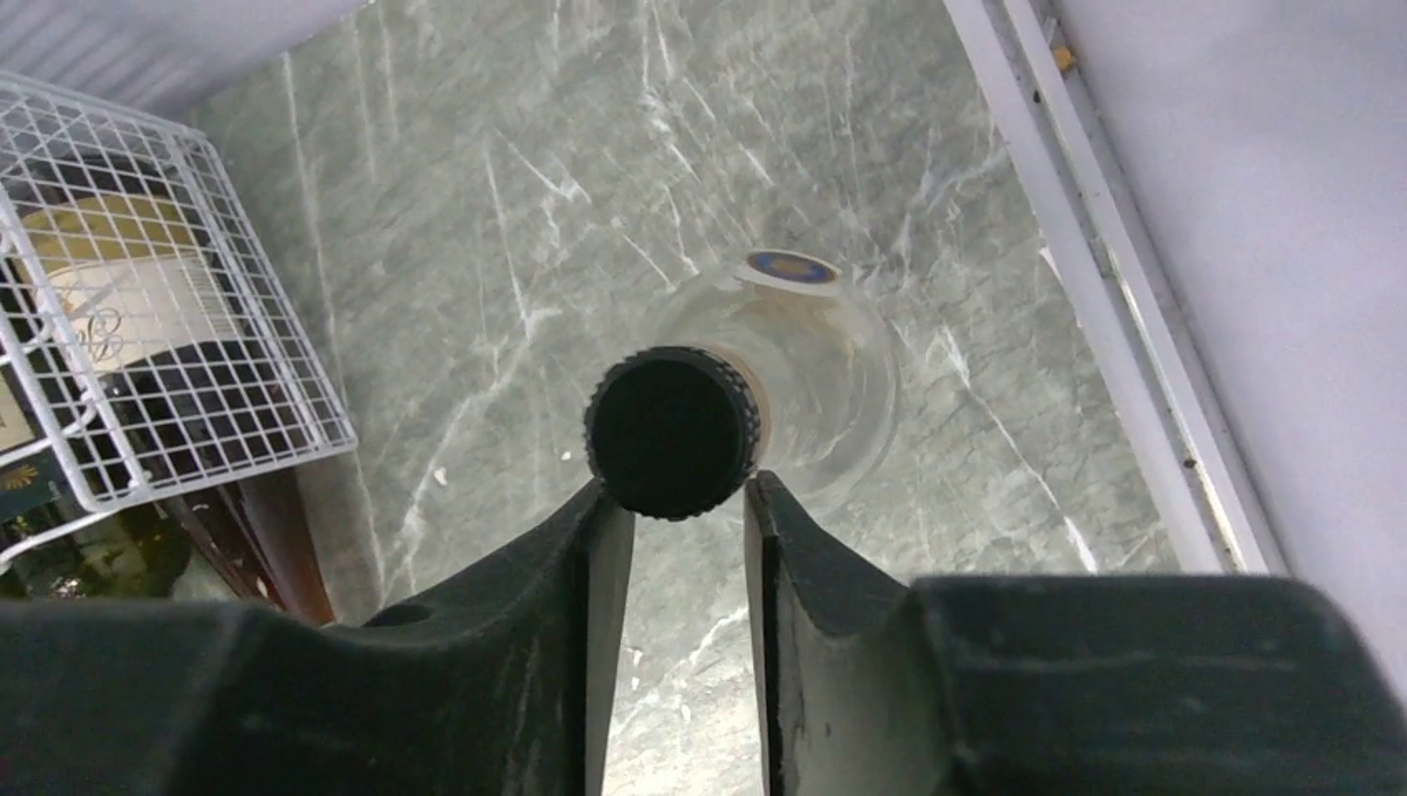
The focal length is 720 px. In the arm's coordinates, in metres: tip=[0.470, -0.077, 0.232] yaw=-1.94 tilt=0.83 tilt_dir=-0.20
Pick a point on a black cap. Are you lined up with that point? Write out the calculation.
Black cap: pixel (672, 423)
Going straight down, the gripper lands at: (688, 485)
Error right in the picture: about 0.004 m
Error up in the picture: about 0.015 m
Picture right, in the arm's axes = (cos(yaw), sin(yaw)) = (cos(-1.94), sin(-1.94)) = (-0.361, -0.933)
Picture up, in the arm's axes = (-sin(yaw), cos(yaw)) = (0.933, -0.361)
Move = error right * picture right + error up * picture up = 0.004 * (-0.361, -0.933) + 0.015 * (0.933, -0.361) = (0.013, -0.009) m
New position = tip + move = (0.470, -0.077) + (0.013, -0.009) = (0.483, -0.086) m
Distance to move = sqrt(0.013^2 + (-0.009)^2) = 0.016 m
Lined up (within 0.02 m)? 0.016 < 0.02, so yes
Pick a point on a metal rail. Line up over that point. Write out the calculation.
Metal rail: pixel (1104, 282)
Going straight down, the gripper lands at: (688, 485)
Error right in the picture: about 0.151 m
Error up in the picture: about 0.061 m
Picture right, in the arm's axes = (cos(yaw), sin(yaw)) = (cos(-1.94), sin(-1.94)) = (-0.361, -0.933)
Picture up, in the arm's axes = (-sin(yaw), cos(yaw)) = (0.933, -0.361)
Move = error right * picture right + error up * picture up = 0.151 * (-0.361, -0.933) + 0.061 * (0.933, -0.361) = (0.002, -0.163) m
New position = tip + move = (0.470, -0.077) + (0.002, -0.163) = (0.472, -0.240) m
Distance to move = sqrt(0.002^2 + (-0.163)^2) = 0.163 m
Lined up already (within 0.02 m)? 0.163 >= 0.02, so no
